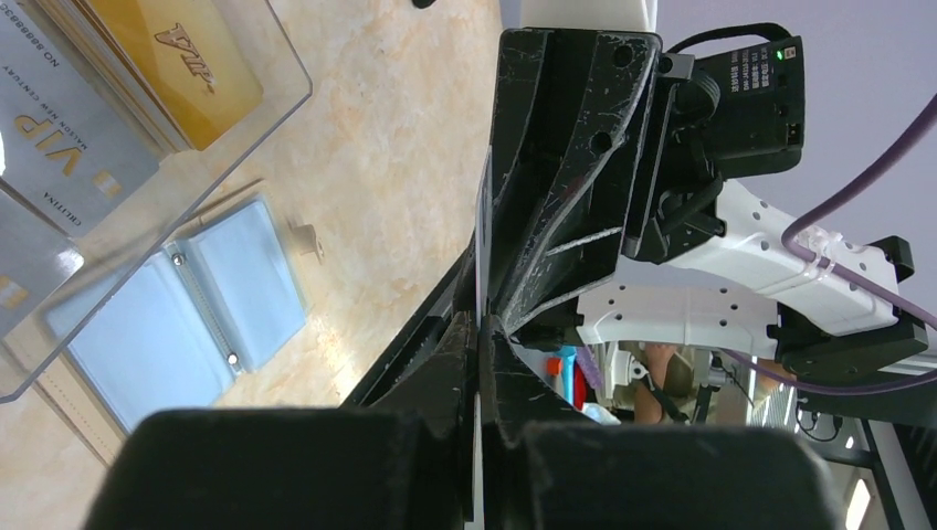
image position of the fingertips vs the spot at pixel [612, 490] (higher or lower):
higher
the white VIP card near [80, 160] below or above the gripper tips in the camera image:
above
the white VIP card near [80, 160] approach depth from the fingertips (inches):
3.6
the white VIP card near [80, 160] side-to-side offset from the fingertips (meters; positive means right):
-0.178
